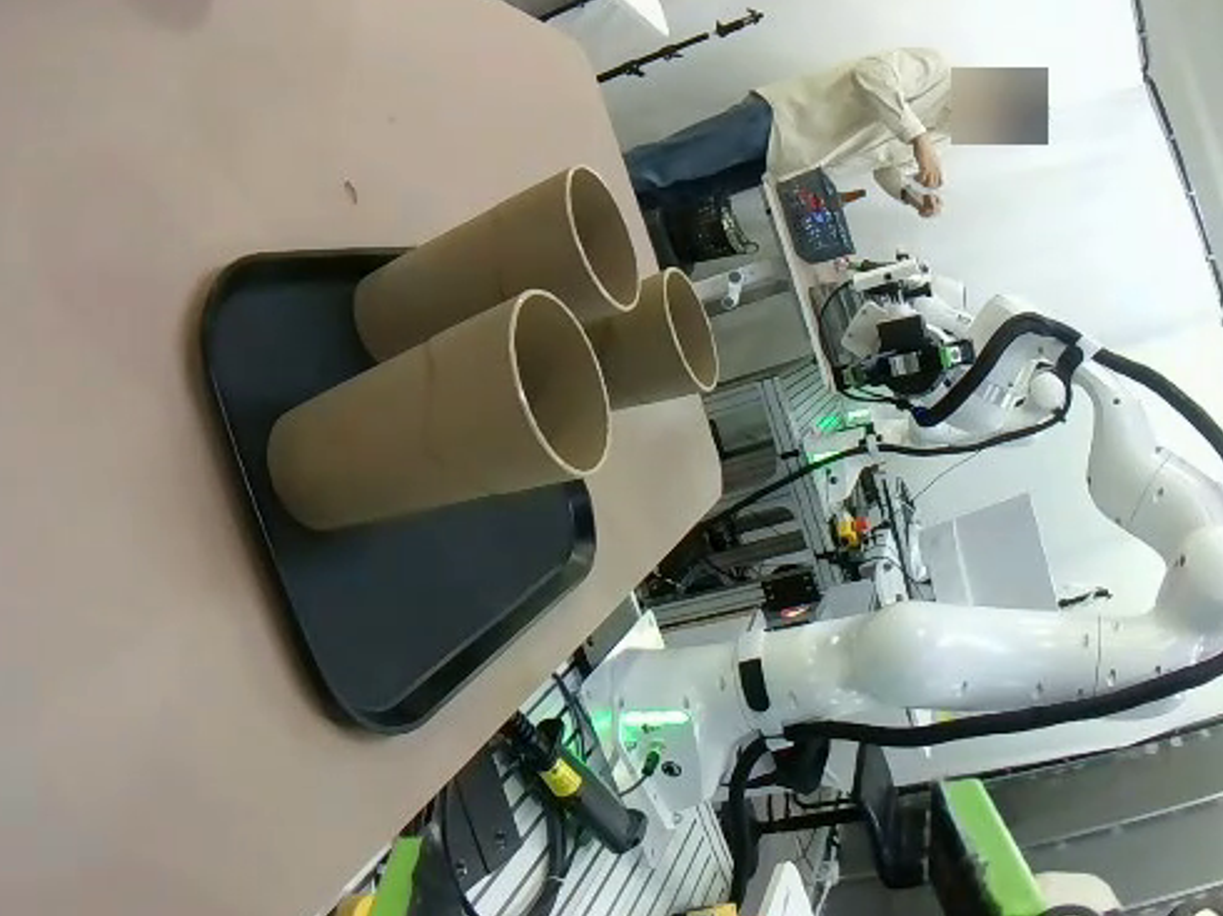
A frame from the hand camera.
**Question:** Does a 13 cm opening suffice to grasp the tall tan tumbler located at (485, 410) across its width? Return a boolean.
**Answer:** True

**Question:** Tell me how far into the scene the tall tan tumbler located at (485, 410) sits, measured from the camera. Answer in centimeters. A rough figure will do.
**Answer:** Estimated at 36 cm.

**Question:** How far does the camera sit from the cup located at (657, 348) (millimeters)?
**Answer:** About 558 mm.

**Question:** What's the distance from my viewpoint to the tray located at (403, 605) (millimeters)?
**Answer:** The depth is 490 mm.

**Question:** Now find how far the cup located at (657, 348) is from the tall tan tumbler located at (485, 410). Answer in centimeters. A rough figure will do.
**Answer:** 22 cm or so.

